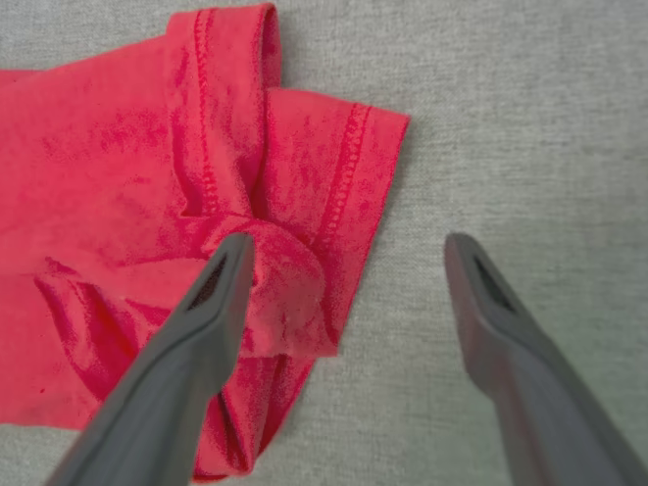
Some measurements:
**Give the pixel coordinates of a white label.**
Not in frame

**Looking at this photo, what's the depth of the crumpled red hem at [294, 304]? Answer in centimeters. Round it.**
14

